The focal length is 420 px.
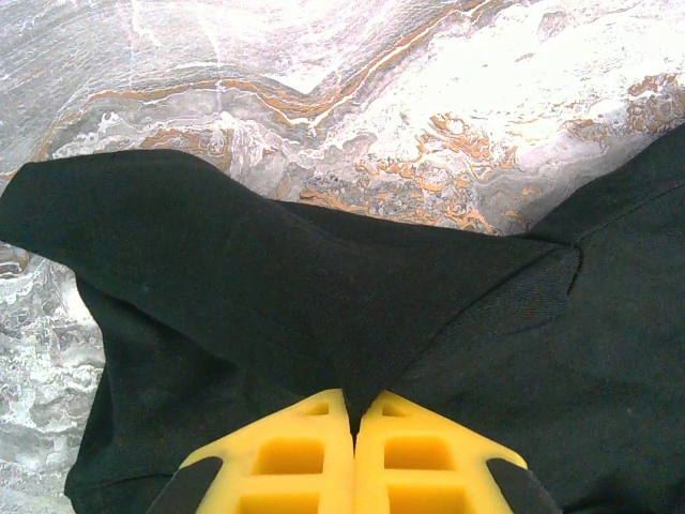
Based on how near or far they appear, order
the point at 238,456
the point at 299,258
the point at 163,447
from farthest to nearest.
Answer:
the point at 163,447, the point at 299,258, the point at 238,456

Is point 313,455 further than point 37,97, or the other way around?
point 37,97

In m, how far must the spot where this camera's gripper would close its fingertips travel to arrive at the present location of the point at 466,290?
0.056

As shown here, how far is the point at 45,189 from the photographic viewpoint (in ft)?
0.542

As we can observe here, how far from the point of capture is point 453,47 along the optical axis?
0.185 m

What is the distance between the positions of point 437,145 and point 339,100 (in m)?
0.047

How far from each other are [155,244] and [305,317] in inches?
2.61

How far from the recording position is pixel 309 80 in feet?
0.603

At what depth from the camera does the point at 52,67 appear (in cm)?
18.2

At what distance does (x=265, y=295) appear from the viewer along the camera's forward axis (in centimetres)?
13.9

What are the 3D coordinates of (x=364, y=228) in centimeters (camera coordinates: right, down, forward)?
(0.7, -1.2, 17.0)

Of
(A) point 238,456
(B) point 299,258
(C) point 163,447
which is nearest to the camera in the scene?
(A) point 238,456

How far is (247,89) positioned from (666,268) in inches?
7.53

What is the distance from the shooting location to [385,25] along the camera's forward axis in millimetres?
185

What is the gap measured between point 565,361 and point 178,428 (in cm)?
16.0

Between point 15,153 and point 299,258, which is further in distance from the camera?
point 15,153

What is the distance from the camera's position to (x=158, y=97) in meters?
0.183

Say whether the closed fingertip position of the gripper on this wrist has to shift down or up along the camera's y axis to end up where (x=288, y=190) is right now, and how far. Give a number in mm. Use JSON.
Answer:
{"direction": "up", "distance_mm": 64}

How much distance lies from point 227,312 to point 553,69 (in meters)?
0.174

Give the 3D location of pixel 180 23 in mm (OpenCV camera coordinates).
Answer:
(-74, -103, 183)

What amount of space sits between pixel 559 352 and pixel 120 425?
0.180 m

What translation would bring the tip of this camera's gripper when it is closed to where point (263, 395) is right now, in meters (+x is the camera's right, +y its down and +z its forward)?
(-0.035, 0.021, 0.078)

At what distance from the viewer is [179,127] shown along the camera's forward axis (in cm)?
18.3

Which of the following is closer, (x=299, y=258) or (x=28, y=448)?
(x=299, y=258)

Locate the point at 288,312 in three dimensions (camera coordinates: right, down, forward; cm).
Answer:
(-1.9, 1.8, 13.5)

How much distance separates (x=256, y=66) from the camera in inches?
7.23

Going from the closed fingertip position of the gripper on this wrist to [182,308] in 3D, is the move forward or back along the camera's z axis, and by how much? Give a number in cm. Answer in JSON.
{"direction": "forward", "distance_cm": 6.1}
